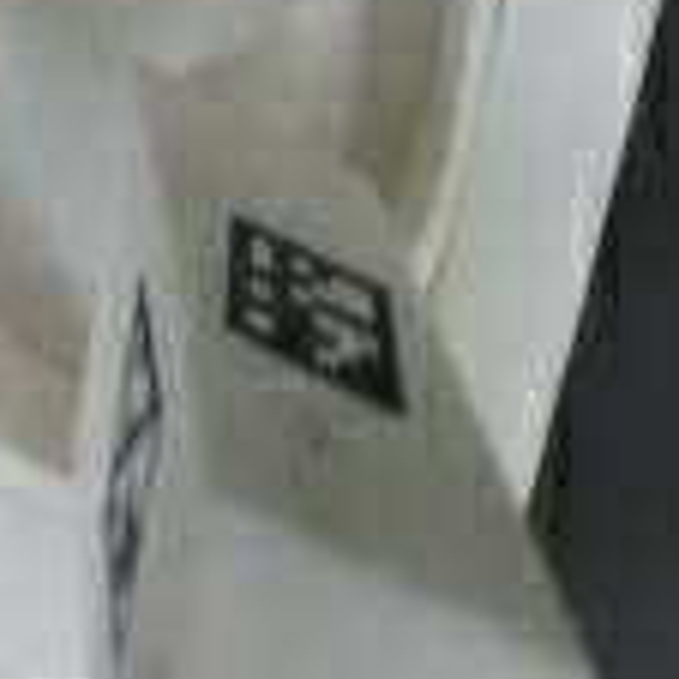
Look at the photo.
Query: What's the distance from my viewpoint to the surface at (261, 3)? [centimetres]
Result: It's 14.4 centimetres away.
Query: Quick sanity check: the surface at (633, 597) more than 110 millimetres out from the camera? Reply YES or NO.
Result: YES
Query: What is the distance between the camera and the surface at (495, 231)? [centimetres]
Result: About 13.3 centimetres from the camera.
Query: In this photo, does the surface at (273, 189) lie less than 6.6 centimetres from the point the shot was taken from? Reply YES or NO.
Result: NO
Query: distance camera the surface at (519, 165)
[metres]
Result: The depth is 0.131 metres.
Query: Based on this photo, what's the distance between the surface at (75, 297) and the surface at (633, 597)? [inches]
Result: It's about 4.3 inches.
